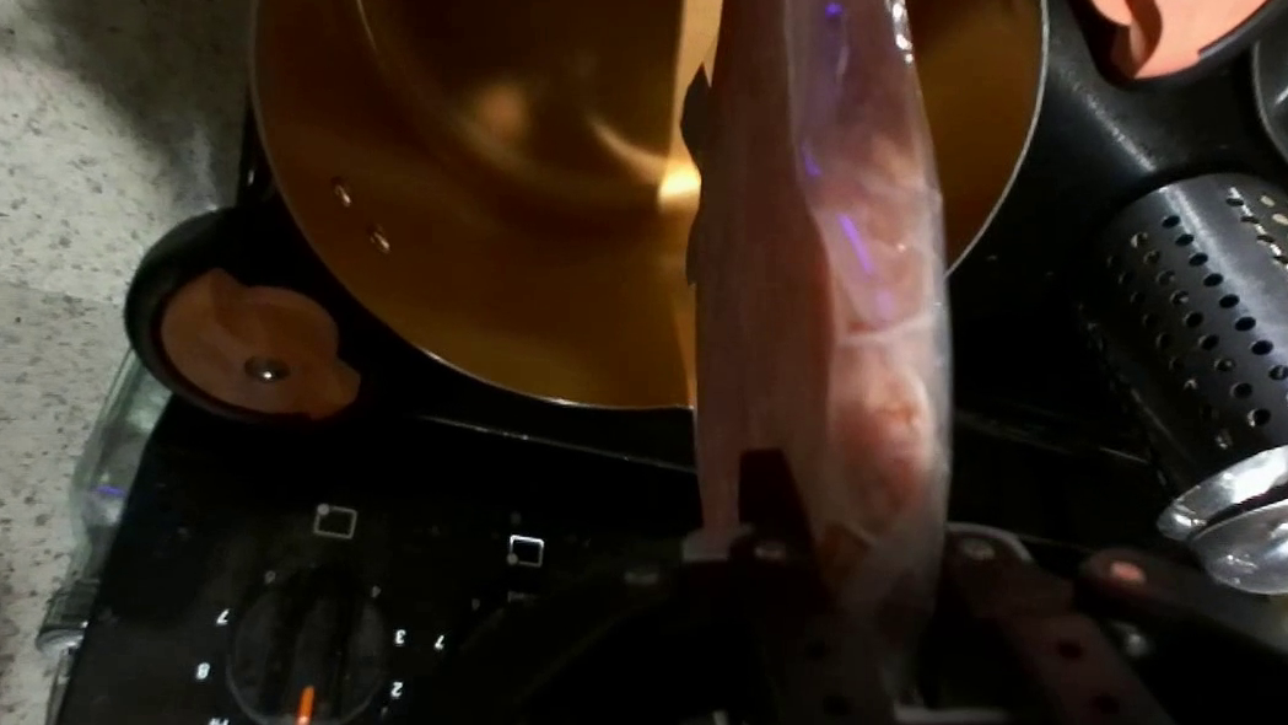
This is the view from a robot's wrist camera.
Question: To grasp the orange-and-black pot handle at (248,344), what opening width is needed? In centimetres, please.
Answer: About 5 centimetres

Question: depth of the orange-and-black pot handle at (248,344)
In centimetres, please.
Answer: About 27 centimetres

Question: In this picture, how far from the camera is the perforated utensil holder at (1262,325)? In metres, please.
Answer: About 0.39 metres

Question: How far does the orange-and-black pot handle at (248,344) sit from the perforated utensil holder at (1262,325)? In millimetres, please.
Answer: About 408 millimetres

